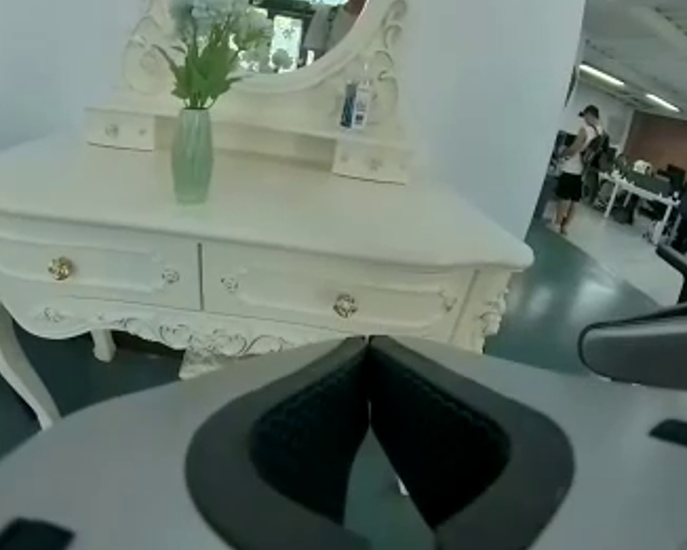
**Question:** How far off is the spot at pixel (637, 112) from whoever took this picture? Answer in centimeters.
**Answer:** 413.0

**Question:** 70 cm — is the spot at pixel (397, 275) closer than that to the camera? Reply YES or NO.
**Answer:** YES

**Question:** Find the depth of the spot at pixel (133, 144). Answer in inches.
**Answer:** 22.0

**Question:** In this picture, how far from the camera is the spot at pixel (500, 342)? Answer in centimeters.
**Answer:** 149.5

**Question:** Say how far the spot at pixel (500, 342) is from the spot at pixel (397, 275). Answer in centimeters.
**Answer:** 130.4

